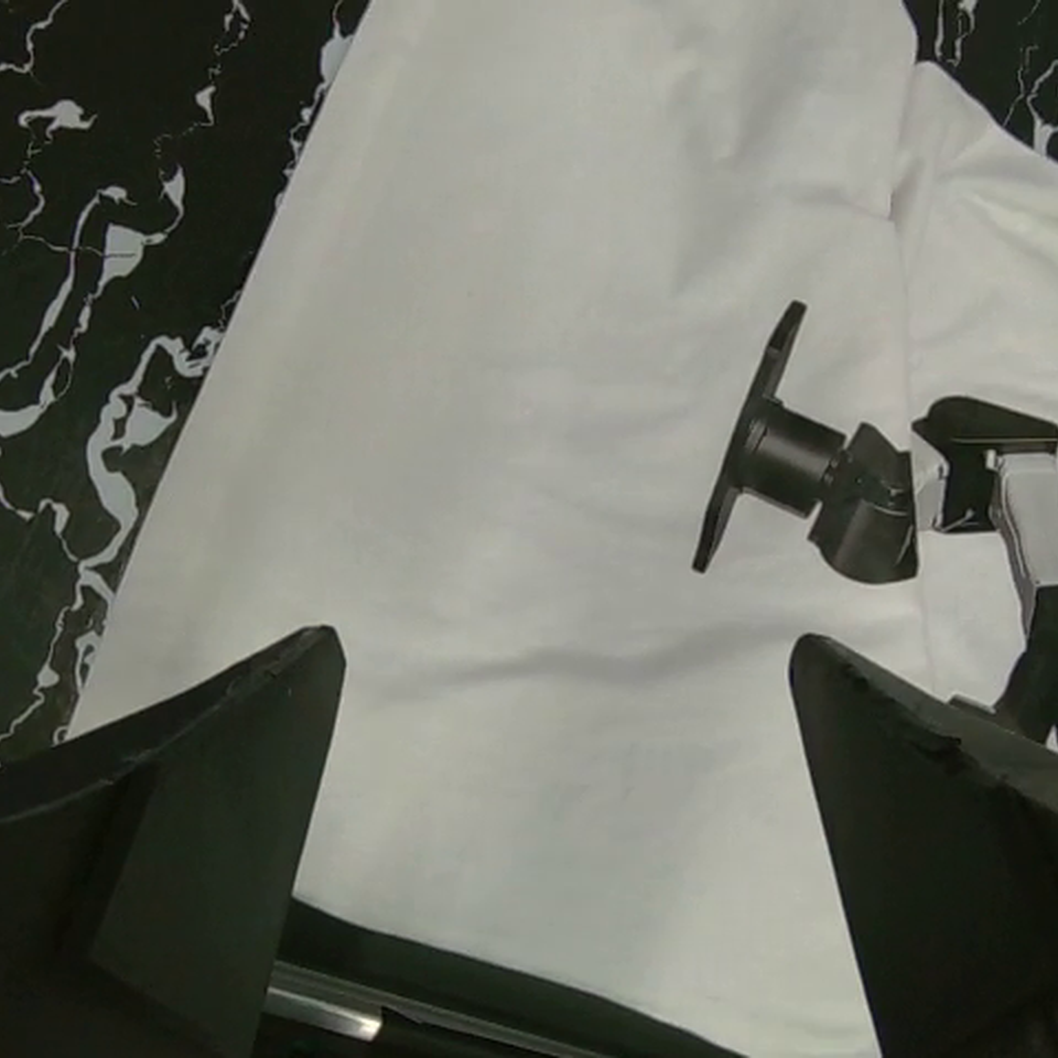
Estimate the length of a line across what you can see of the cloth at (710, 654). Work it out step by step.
True size ≈ 42.5 cm
Opposite edges: (594, 988), (916, 69)
Size in the image = √((916 − 594)² + (988 − 69)²) = 974 px
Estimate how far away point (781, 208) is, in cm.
36.3
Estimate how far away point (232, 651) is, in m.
0.323
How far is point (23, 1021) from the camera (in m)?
0.067
